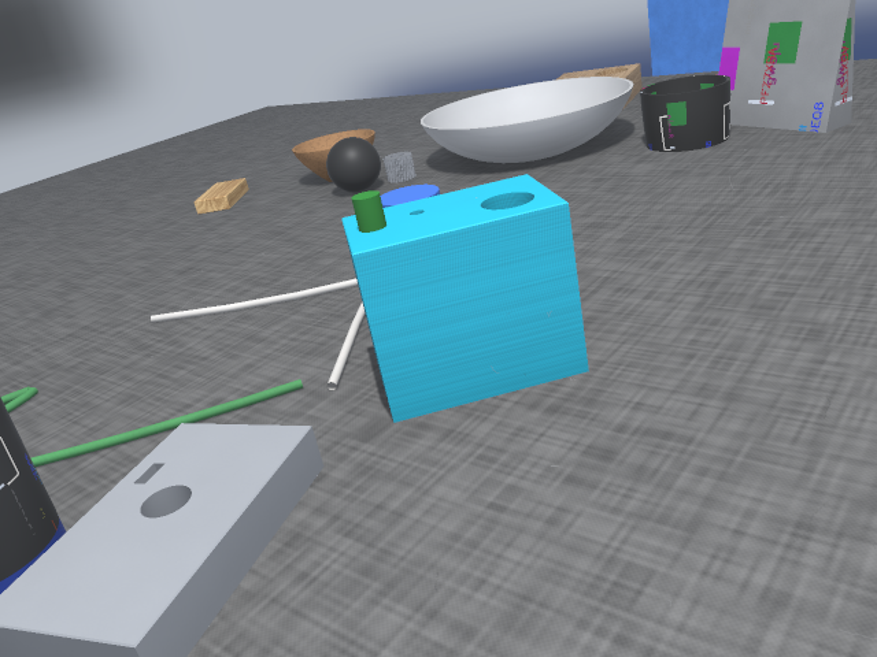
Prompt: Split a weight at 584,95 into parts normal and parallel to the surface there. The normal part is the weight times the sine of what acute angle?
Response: 37°

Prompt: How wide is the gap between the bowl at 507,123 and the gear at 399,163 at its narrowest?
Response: 2 centimetres

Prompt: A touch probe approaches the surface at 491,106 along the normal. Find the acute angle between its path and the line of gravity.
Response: 57°

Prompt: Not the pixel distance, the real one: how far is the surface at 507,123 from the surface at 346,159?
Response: 20 centimetres

